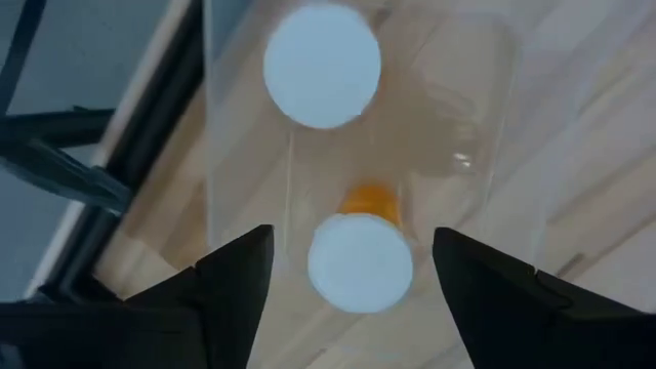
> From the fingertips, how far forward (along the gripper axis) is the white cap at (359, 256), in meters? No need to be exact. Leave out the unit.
0.02
